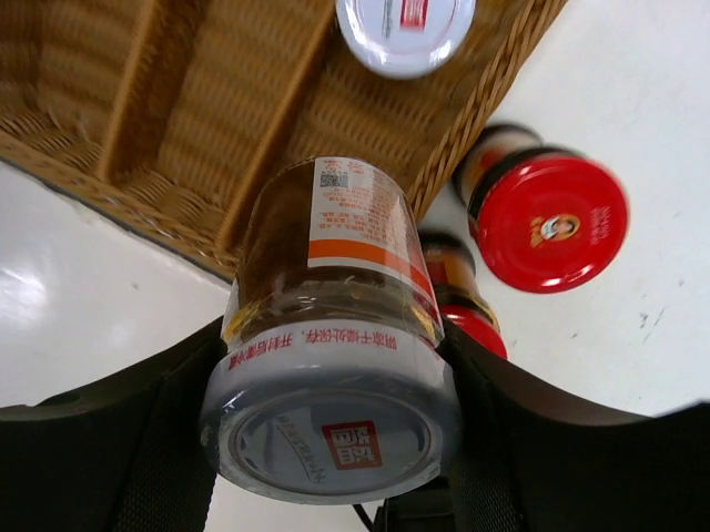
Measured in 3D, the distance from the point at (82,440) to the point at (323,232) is seven centimetres.
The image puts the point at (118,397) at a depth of eight centimetres.
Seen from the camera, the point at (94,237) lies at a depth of thirty-six centimetres.
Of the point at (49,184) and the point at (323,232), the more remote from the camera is the point at (49,184).
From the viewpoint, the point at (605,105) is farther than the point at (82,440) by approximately twenty-three centimetres.
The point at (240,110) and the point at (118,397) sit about twenty-seven centimetres from each other.
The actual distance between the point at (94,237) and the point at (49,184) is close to five centimetres.
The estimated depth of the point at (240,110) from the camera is thirty-one centimetres.
